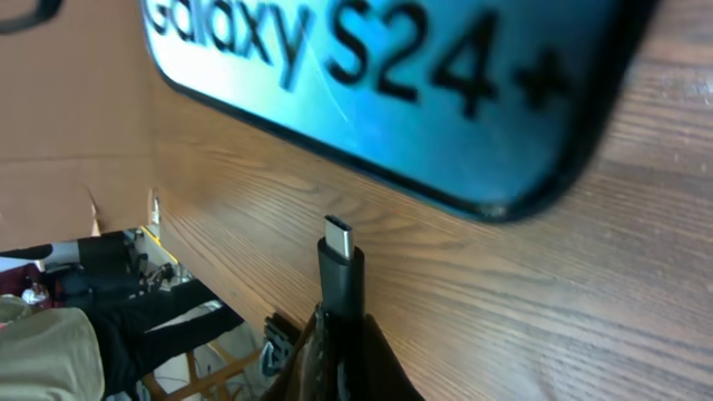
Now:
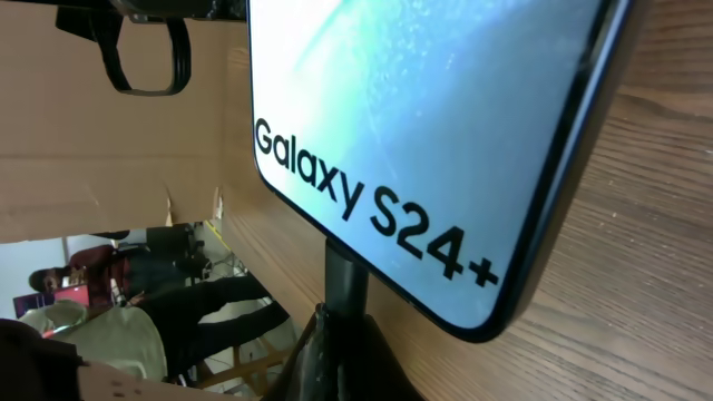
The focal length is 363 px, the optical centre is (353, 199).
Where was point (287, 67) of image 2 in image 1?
moved
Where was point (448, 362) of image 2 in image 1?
[413, 345]
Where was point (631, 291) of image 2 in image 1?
[591, 246]
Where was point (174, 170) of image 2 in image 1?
[97, 173]
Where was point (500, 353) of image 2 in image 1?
[466, 328]
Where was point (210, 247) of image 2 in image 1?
[153, 259]
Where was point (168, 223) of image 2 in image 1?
[95, 232]
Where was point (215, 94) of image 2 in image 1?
[139, 85]
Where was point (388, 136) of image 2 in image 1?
out of view
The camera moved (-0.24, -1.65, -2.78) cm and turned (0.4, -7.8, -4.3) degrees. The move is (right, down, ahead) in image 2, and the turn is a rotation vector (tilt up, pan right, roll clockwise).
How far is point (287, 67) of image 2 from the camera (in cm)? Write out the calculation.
In image 1: it moved, so can't triangulate
Depth by eye ≈ 8.1 cm
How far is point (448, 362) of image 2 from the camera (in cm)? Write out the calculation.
In image 1: (413, 345)
Lens distortion: small
Corrected for the turn = (413, 345) rotated by (-0.4, 7.8, 4.3) degrees = (454, 359)
Parallax in x = 454 - 448 = 6 px, too small to triangulate
Depth by eye ≈ 37.1 cm
